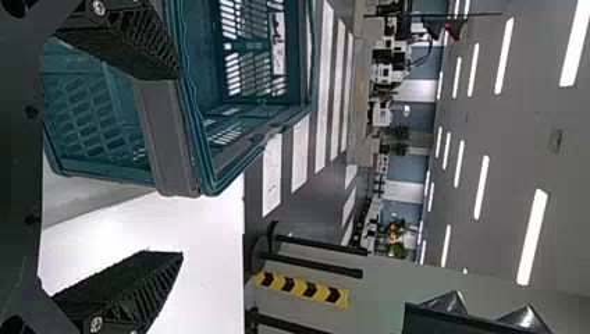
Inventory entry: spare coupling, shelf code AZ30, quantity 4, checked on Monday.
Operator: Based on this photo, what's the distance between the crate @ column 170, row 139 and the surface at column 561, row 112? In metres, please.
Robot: 4.29
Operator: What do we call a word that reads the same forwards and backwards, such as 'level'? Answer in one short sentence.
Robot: A word that reads the same both ways is called a palindrome.
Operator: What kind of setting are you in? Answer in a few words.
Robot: A large indoor workspace or lab
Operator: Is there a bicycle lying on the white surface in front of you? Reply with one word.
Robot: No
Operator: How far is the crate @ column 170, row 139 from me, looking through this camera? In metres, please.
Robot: 0.21
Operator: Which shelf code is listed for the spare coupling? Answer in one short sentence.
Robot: The spare coupling's shelf code is AZ30.
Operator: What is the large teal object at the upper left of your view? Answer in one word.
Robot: Crate
